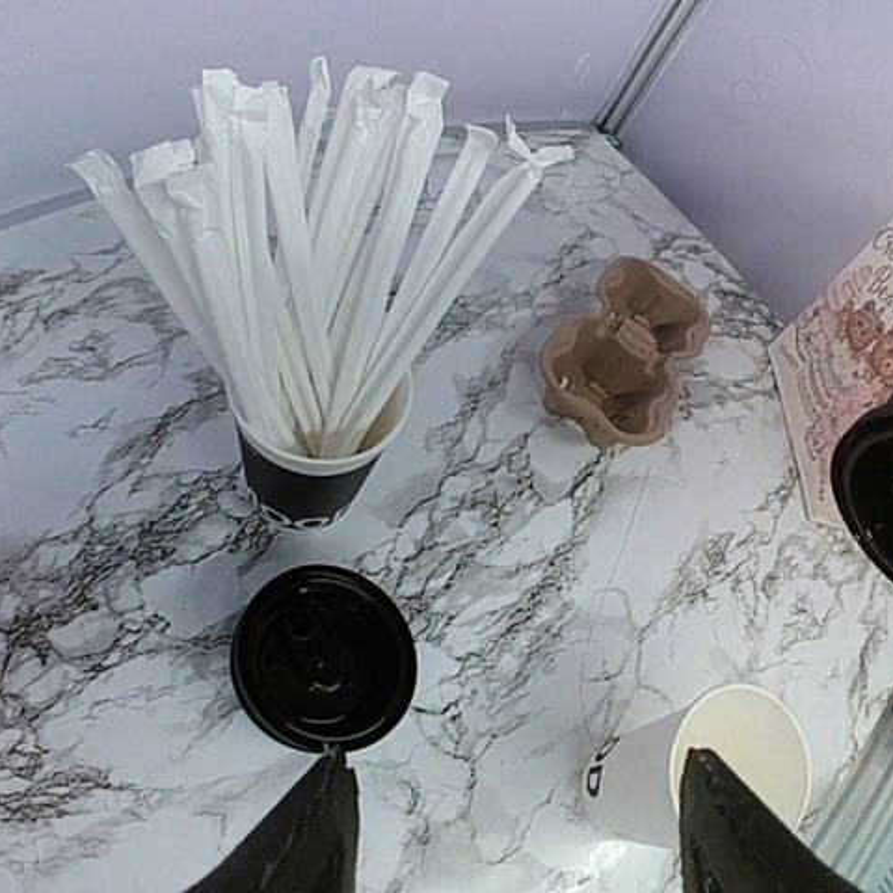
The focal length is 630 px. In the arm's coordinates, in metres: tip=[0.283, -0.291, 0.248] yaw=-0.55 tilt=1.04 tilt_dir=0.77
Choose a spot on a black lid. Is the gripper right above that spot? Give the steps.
Black lid: pixel (324, 659)
Going straight down, the gripper lands at: (335, 797)
Gap right in the image ≈ -0.014 m
Gap up in the image ≈ 0.067 m
Image right, in the arm's axes = (cos(yaw), sin(yaw)) = (cos(-0.55), sin(-0.55)) = (0.853, -0.523)
Image up, in the arm's axes = (-sin(yaw), cos(yaw)) = (0.523, 0.853)
Move = gap right * image right + gap up * image up = -0.014 * (0.853, -0.523) + 0.067 * (0.523, 0.853) = (0.023, 0.064) m
Target = tip + move = (0.283, -0.291) + (0.023, 0.064) = (0.306, -0.227) m
Length of the move = sqrt(0.023^2 + 0.064^2) = 0.068 m
Lined up (within 0.02 m)? 0.068 >= 0.02, so no
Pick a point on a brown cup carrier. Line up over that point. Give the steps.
Brown cup carrier: pixel (609, 363)
Going straight down, the gripper lands at: (335, 797)
Gap right in the image ≈ 0.172 m
Gap up in the image ≈ 0.316 m
Image right, in the arm's axes = (cos(yaw), sin(yaw)) = (cos(-0.55), sin(-0.55)) = (0.853, -0.523)
Image up, in the arm's axes = (-sin(yaw), cos(yaw)) = (0.523, 0.853)
Move = gap right * image right + gap up * image up = 0.172 * (0.853, -0.523) + 0.316 * (0.523, 0.853) = (0.312, 0.180) m
Target = tip + move = (0.283, -0.291) + (0.312, 0.180) = (0.595, -0.111) m
Length of the move = sqrt(0.312^2 + 0.180^2) = 0.360 m
Lined up to begin with (within 0.02 m)? 0.360 >= 0.02, so no
